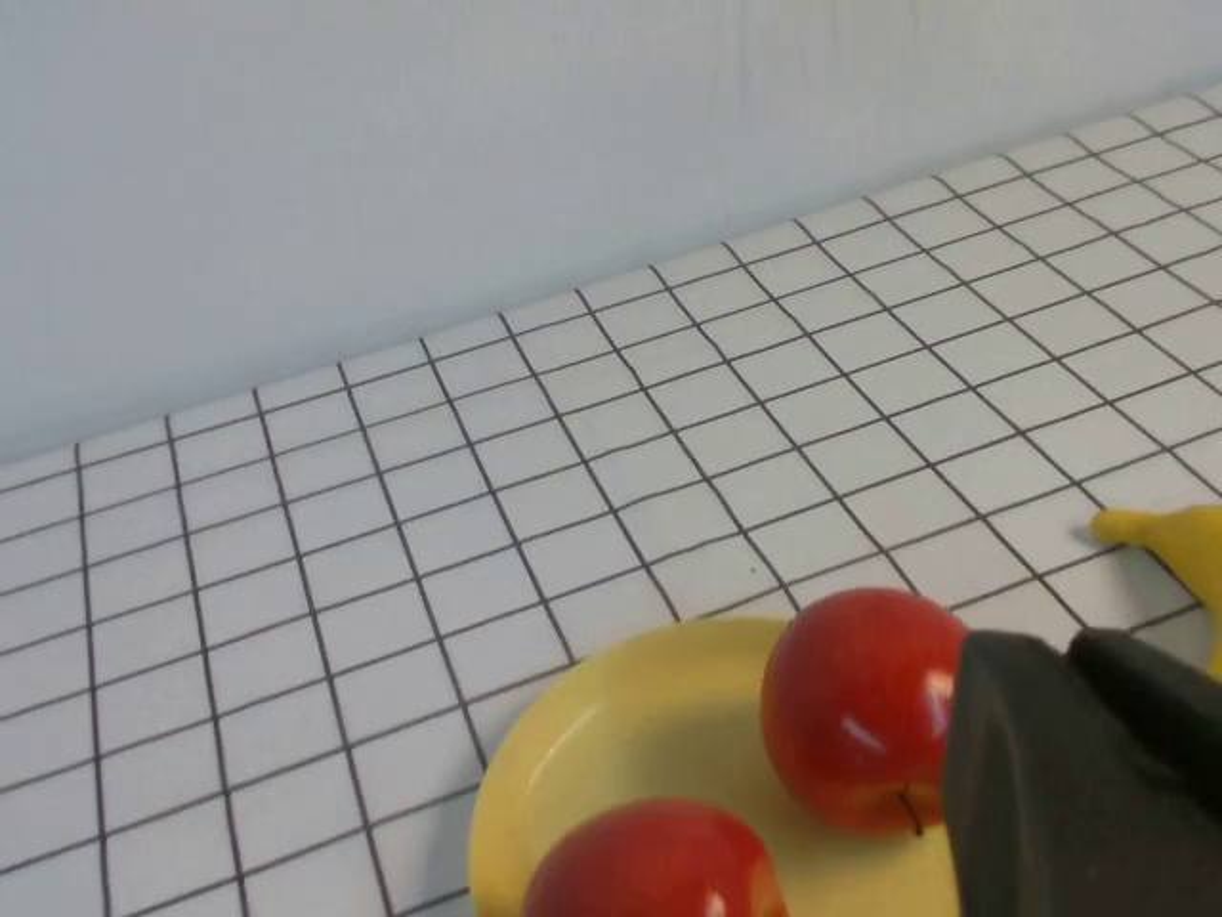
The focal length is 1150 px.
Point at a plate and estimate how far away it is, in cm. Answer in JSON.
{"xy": [631, 717], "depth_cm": 44.9}
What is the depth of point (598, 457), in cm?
57.1
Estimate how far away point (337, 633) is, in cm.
51.2
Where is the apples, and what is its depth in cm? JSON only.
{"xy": [650, 866], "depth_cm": 32.4}
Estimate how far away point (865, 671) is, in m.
0.358
